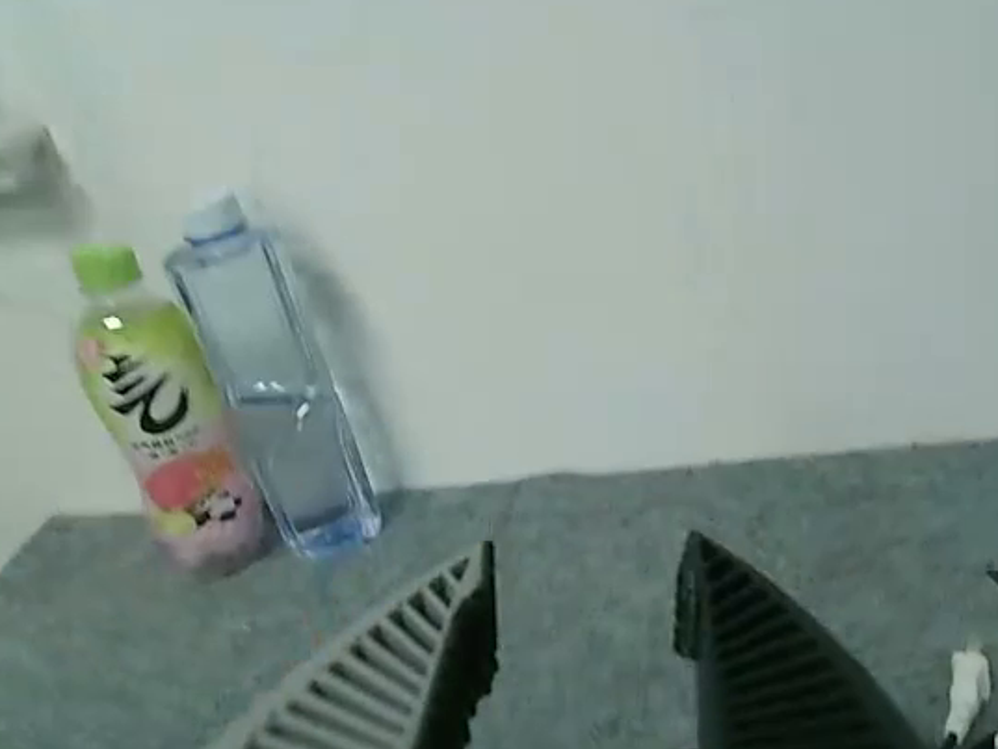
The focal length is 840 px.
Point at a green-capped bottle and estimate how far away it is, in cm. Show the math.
Location: (160, 413)
Edge pixels: (92, 246), (226, 568)
Apparent size = sqrt((226 - 92)^2 + (568 - 246)^2) = 349 px
True size: about 20.7 cm
Depth = focal length * true size / apparent size = 840 * 20.7 / 349 = 49.8 cm
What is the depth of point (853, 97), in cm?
45.4
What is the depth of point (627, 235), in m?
0.500
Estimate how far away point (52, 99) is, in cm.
48.6
